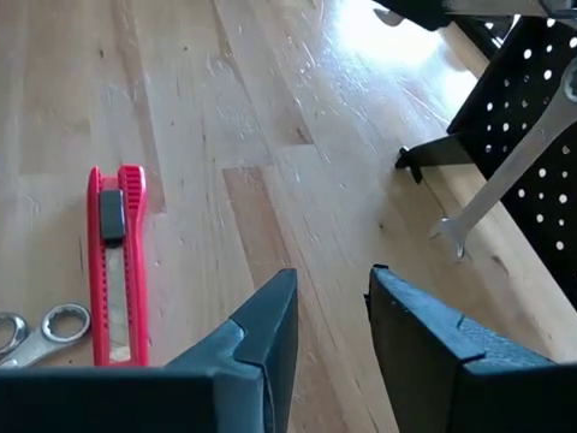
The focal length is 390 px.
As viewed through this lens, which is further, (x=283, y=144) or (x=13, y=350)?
(x=283, y=144)

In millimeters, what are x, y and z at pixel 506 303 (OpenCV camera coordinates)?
(165, 66, 289)

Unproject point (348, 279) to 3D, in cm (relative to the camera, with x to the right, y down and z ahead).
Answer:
(4.1, 4.3, 26.8)

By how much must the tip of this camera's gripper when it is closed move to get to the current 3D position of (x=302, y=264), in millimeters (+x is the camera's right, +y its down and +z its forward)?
(-4, 14, 158)

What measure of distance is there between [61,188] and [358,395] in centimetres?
22.6

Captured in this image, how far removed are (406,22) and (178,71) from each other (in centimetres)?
34.7

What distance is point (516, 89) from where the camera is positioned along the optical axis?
0.914ft

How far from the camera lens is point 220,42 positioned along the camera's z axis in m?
0.395

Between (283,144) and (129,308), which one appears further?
(283,144)

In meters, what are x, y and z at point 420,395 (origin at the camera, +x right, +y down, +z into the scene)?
(0.024, 0.033, 0.071)

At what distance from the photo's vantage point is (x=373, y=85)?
0.417 metres

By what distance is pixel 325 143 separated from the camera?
0.343m

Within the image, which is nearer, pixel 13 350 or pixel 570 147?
pixel 13 350

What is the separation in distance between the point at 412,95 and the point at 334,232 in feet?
0.736

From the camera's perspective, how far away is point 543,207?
28.7cm

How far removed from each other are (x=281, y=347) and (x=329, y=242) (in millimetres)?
213

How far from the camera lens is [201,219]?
0.268 meters

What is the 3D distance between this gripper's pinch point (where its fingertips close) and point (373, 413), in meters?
0.149

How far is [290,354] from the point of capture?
0.084 meters

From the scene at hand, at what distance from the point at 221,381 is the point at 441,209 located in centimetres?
32.4

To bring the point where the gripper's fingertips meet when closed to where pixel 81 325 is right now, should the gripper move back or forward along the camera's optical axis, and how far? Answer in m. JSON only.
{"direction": "forward", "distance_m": 0.101}

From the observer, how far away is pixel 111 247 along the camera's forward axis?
235 mm

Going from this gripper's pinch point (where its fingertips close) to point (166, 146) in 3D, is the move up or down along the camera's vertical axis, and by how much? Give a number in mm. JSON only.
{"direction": "up", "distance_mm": 72}

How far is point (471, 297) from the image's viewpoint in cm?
28.4

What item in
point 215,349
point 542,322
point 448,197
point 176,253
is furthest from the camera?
point 448,197

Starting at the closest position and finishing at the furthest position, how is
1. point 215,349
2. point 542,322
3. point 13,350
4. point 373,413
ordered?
point 215,349 → point 13,350 → point 373,413 → point 542,322

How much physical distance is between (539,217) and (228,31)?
1.120 ft
